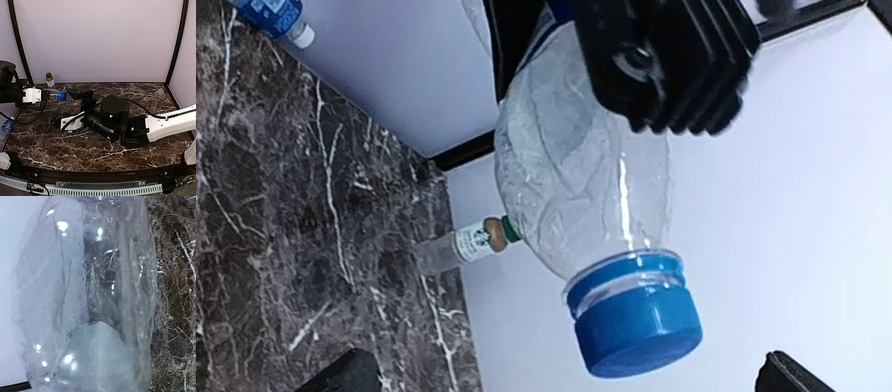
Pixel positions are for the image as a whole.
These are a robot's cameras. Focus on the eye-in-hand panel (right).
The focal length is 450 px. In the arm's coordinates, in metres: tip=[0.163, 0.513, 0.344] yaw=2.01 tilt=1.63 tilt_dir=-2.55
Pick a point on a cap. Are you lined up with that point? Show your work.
Cap: at (633, 318)
Going straight down, the gripper lands at: (568, 382)
Error right in the image ≈ -0.011 m (measured parallel to the ground, though from here the point appears right of the landing spot)
Error up in the image ≈ 0.002 m
Image right, in the arm's axes = (cos(yaw), sin(yaw)) = (cos(2.01), sin(2.01)) = (-0.425, 0.905)
Image up, in the arm's axes = (-sin(yaw), cos(yaw)) = (-0.905, -0.425)
Move = error right · image right + error up · image up = -0.011 · (-0.425, 0.905) + 0.002 · (-0.905, -0.425) = (0.003, -0.011) m
Goal = tip + move = (0.163, 0.513) + (0.003, -0.011) = (0.166, 0.502) m
Length of the move = √(0.003² + (-0.011)²) = 0.011 m
Lined up (within 0.02 m)? 0.011 < 0.02, so yes
